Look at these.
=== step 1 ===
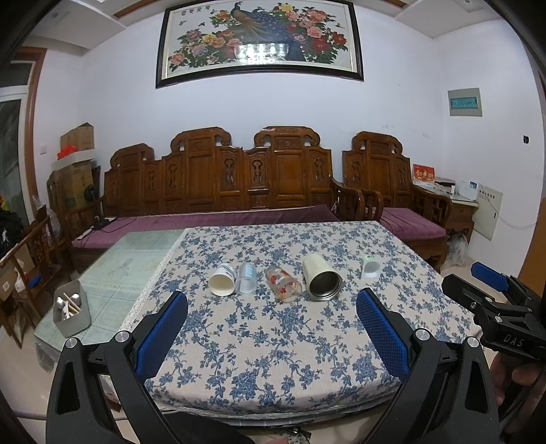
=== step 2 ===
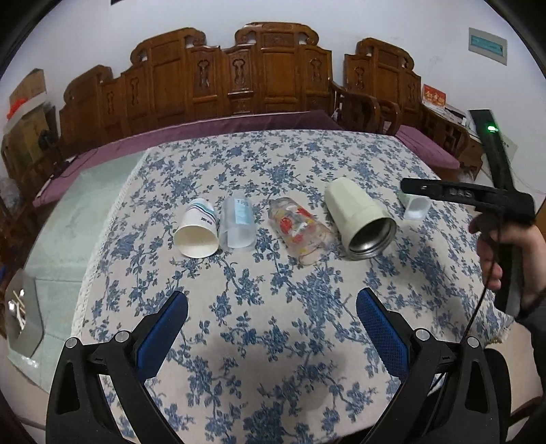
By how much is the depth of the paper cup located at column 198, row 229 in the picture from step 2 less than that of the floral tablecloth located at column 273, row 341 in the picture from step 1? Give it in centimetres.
10.5 cm.
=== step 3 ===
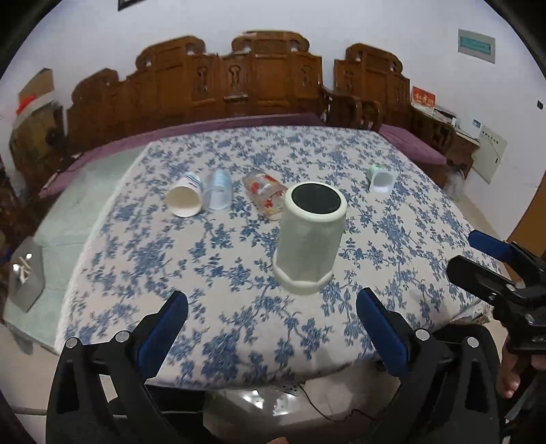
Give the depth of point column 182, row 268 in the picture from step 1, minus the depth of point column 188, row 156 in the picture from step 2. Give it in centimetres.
10.4 cm.
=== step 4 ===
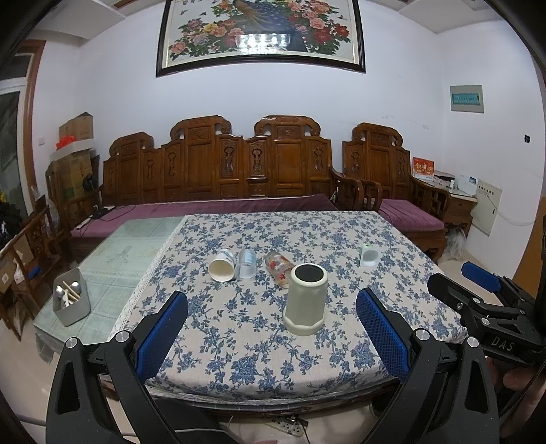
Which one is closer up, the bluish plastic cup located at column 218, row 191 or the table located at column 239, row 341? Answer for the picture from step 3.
The table.
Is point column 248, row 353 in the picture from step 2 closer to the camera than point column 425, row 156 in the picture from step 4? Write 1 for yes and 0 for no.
1
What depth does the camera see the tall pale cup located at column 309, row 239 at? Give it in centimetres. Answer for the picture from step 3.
21.4 cm.
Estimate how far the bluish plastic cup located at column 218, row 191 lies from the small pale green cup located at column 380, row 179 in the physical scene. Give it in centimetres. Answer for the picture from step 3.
36.6 cm.
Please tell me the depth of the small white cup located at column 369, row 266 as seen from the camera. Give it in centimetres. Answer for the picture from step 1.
58.4 cm.
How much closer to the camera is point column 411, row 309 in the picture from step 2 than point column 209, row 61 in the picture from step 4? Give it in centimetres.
98.1 cm.
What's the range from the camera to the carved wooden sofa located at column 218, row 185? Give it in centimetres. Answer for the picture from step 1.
159.7 cm.
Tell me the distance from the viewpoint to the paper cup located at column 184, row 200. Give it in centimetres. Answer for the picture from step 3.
37.2 cm.
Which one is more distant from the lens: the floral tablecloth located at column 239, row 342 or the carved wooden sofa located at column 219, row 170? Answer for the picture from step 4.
The carved wooden sofa.
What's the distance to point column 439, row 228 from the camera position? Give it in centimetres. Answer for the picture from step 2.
37.7 cm.
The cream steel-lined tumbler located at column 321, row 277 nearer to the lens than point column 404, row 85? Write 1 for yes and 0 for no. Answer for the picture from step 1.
1
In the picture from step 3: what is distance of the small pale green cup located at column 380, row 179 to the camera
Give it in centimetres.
44.0 cm.
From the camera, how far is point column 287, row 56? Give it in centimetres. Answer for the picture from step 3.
104.9 cm.
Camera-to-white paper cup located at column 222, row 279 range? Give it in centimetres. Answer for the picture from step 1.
53.2 cm.
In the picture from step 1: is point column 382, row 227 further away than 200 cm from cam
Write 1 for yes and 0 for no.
0
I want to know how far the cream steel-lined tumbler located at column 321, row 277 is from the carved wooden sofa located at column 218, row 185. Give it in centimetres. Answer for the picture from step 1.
131.0 cm.
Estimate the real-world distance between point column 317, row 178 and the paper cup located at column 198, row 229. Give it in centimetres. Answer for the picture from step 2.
30.8 cm.
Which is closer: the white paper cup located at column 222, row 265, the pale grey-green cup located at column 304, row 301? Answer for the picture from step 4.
The pale grey-green cup.
